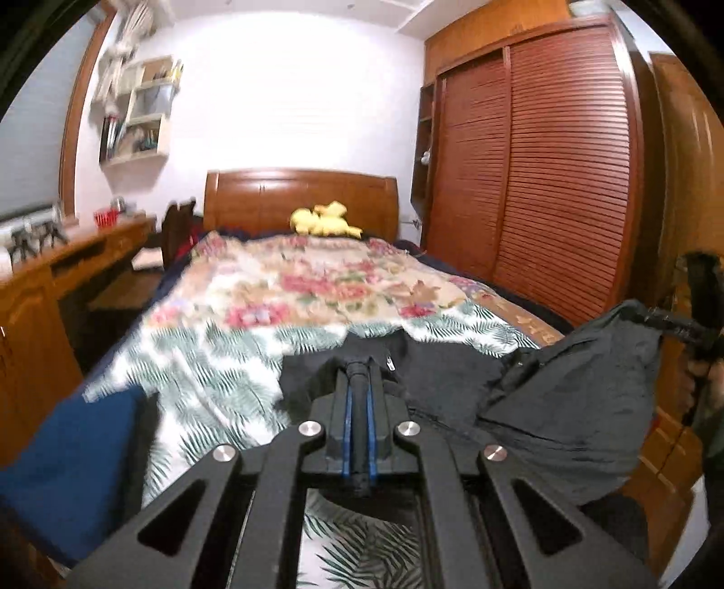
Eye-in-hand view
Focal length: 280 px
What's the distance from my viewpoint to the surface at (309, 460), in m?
0.066 meters

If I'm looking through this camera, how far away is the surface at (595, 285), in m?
0.734 meters

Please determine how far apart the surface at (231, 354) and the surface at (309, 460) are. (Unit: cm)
61.1 centimeters

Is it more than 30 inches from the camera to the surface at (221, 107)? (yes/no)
Yes

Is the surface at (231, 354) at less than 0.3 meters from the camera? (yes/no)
No

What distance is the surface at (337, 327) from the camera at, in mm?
793 millimeters

